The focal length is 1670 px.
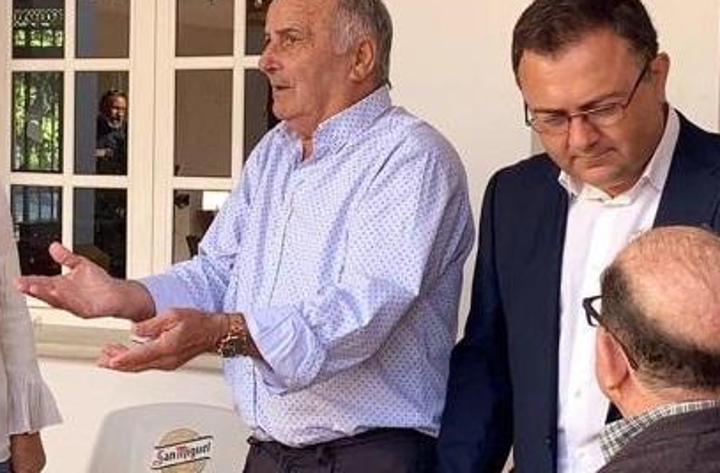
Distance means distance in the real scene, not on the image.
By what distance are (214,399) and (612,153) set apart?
6.91 ft

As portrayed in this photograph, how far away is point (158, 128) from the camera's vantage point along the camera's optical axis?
15.6 ft

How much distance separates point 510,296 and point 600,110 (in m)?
0.40

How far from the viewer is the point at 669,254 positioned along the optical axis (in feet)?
6.10

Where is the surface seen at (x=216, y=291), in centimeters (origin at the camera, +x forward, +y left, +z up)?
(320, 28, -11)

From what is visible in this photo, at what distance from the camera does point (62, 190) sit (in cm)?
489

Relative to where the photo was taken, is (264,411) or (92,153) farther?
(92,153)

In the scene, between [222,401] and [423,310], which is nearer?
[423,310]

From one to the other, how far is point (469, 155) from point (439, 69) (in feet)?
0.70

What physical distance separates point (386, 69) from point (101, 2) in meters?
1.97

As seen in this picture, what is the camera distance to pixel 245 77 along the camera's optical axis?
15.2 ft

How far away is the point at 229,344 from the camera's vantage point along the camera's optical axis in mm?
2693

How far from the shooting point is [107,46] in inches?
190

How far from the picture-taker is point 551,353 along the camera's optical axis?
272cm

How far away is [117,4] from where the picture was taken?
4.81 meters

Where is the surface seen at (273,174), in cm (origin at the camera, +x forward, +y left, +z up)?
(313, 16, 12)

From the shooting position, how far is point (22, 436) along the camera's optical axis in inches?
136

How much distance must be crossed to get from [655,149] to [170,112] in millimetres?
2298

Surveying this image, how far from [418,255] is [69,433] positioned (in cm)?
217

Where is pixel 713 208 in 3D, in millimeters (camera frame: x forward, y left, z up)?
(2618, -544, 43)

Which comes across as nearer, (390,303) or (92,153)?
(390,303)
